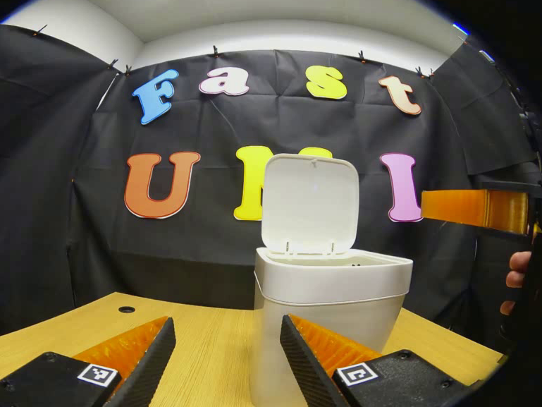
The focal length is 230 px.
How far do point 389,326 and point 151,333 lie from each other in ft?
0.88

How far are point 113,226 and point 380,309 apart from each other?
84.2 centimetres

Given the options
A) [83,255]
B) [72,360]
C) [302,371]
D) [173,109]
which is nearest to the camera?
[72,360]

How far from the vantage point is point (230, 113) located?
0.83 meters

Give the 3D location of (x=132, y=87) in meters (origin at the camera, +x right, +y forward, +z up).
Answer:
(-0.649, 0.837, 0.703)

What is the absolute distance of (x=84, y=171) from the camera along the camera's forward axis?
2.224 feet

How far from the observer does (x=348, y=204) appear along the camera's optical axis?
42.4 centimetres

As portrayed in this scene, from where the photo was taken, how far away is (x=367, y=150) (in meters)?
0.82

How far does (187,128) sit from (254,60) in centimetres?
55.8

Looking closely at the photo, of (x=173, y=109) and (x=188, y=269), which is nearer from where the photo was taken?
(x=188, y=269)

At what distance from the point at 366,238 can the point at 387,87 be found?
86.2cm

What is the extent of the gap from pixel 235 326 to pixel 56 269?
2.329 ft

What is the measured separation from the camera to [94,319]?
1.247 feet

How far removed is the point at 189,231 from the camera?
0.70 metres

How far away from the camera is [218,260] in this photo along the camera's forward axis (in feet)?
2.23

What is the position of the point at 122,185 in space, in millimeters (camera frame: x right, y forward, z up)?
(-565, 730, 96)

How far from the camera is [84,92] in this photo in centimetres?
64.0

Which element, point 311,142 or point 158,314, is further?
point 311,142

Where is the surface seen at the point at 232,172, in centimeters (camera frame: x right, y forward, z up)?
(-13.0, 77.3, 12.5)

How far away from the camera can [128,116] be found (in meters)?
0.80

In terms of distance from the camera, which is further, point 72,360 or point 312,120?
point 312,120

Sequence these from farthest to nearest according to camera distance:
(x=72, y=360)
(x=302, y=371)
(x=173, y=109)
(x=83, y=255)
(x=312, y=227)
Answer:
(x=173, y=109) > (x=83, y=255) > (x=312, y=227) > (x=302, y=371) > (x=72, y=360)

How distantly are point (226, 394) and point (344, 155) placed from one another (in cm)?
87.6
